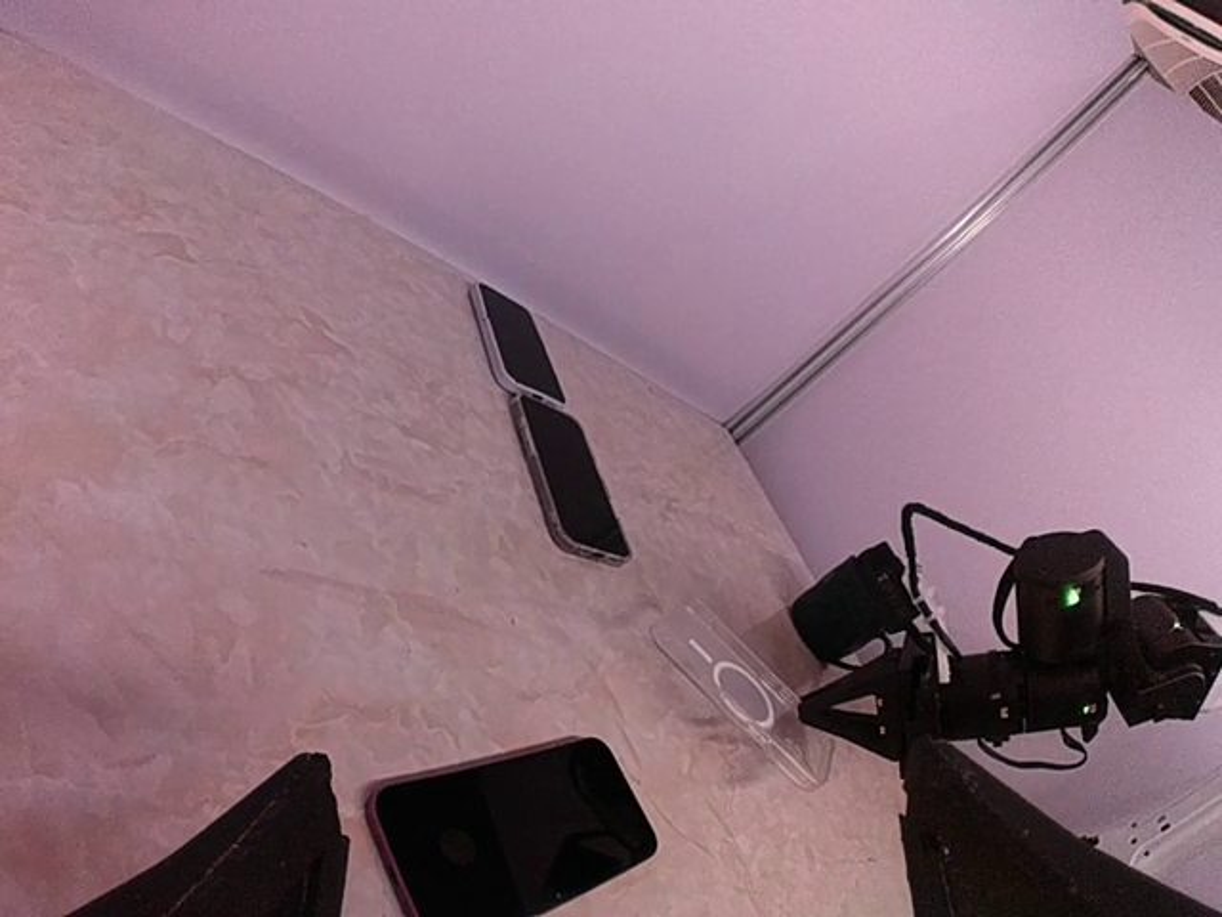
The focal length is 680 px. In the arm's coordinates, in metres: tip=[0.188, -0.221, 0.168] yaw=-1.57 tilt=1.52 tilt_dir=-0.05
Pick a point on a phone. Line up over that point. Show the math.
Phone: at (506, 835)
Spot straight below the gripper: below the picture
Gap right in the picture ≈ 0.087 m
Gap up in the picture ≈ 0.083 m
Picture right, in the arm's axes = (cos(yaw), sin(yaw)) = (cos(-1.57), sin(-1.57)) = (0.001, -1.000)
Picture up, in the arm's axes = (-sin(yaw), cos(yaw)) = (1.000, 0.001)
Move = gap right * picture right + gap up * picture up = 0.087 * (0.001, -1.000) + 0.083 * (1.000, 0.001) = (0.083, -0.087) m
New position = tip + move = (0.188, -0.221) + (0.083, -0.087) = (0.271, -0.308) m
Length of the move = sqrt(0.083^2 + (-0.087)^2) = 0.120 m
Lined up to begin with (within 0.02 m)? 0.120 >= 0.02, so no
